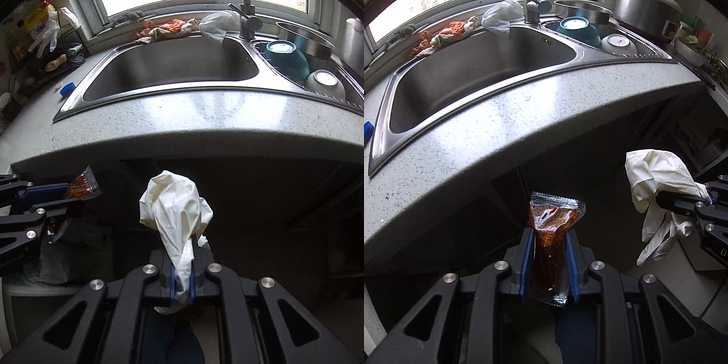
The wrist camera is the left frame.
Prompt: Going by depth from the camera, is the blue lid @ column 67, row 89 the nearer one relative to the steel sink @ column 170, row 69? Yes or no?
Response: Yes

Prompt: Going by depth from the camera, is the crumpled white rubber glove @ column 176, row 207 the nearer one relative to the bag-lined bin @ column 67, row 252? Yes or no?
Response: Yes

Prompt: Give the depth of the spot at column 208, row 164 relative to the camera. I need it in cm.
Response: 28.2

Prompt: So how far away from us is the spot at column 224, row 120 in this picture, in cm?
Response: 18.7

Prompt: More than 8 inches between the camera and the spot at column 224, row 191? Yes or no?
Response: Yes

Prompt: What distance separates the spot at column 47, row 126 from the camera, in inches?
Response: 10.6

